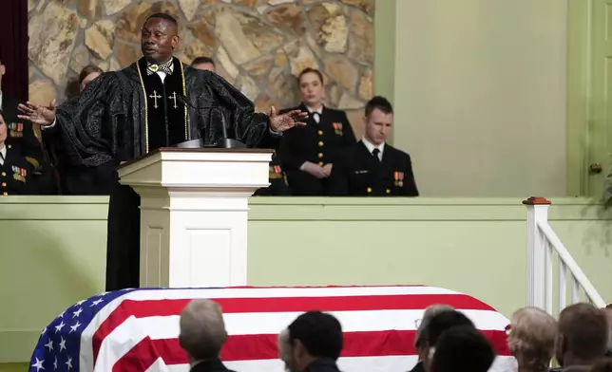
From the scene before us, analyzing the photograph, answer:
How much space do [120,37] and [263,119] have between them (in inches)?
295

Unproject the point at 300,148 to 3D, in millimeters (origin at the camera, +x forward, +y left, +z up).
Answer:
(18641, 38, 273)

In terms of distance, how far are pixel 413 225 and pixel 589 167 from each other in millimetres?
4494

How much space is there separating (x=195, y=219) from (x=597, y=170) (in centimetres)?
895

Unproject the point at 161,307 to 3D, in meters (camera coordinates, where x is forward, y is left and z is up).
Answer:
(10.05, 0.57, -0.48)

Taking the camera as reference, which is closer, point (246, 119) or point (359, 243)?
point (246, 119)

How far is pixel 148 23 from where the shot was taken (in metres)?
12.5

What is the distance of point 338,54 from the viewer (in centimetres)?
2112

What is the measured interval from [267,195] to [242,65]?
444 cm

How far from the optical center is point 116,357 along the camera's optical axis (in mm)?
9734

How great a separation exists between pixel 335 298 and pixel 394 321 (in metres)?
0.39

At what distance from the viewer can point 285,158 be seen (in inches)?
728

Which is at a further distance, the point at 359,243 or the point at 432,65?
the point at 432,65

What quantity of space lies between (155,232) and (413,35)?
9.40 meters

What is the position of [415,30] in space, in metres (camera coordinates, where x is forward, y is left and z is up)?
(20.83, -0.89, 1.26)

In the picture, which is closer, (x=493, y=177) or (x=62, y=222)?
(x=62, y=222)

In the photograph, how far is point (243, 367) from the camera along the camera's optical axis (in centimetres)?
995

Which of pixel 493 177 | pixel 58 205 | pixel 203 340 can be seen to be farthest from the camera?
pixel 493 177

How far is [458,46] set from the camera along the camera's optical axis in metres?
20.7

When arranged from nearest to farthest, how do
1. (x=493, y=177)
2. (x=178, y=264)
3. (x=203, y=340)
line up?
(x=203, y=340) → (x=178, y=264) → (x=493, y=177)

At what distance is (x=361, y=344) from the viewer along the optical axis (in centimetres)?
1031

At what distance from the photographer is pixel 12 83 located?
19187mm

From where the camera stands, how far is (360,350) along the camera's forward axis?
10.3 meters
